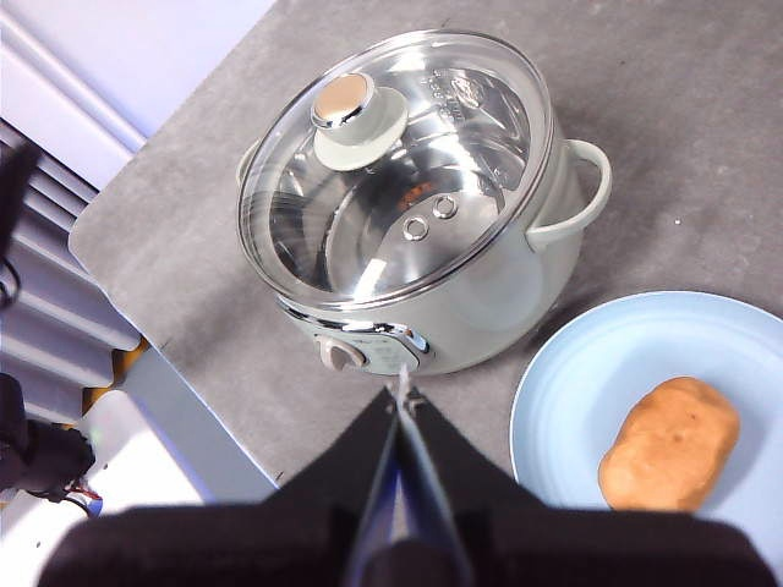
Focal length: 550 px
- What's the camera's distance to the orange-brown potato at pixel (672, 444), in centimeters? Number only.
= 30.6
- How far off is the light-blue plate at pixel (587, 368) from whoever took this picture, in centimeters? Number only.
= 38.9
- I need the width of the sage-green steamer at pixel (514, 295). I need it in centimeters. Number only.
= 22.0
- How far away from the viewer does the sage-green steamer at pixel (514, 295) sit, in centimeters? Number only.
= 36.4
